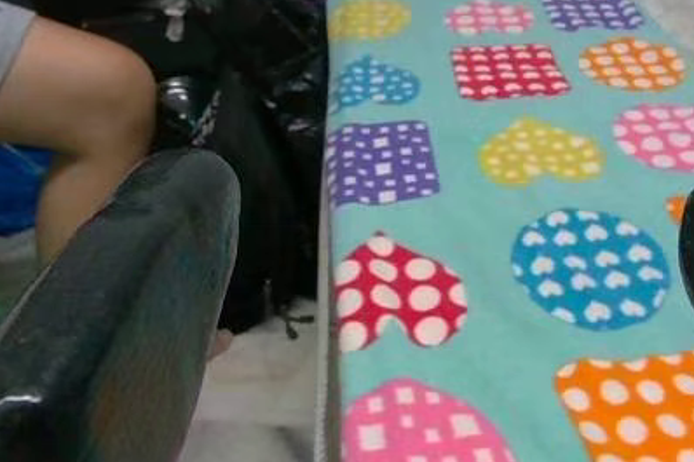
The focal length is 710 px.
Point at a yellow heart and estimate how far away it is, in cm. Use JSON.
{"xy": [534, 147], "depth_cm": 74.5}
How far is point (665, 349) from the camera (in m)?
0.525
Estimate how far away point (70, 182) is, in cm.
81.8
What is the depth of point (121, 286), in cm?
6.5
